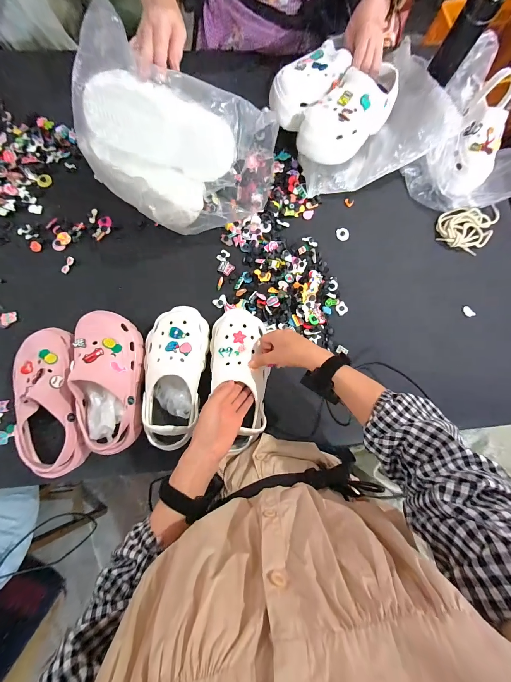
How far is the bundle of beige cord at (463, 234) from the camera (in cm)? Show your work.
Edge pixels: (436, 221), (498, 221)
Real size ~ 15.1 cm
Apparent size = 498 - 436 = 62 px
Focal length ~ 270 px
Distance from the camera = focal length * real size / apparent size = 270 * 15.1 / 62 = 65.8 cm
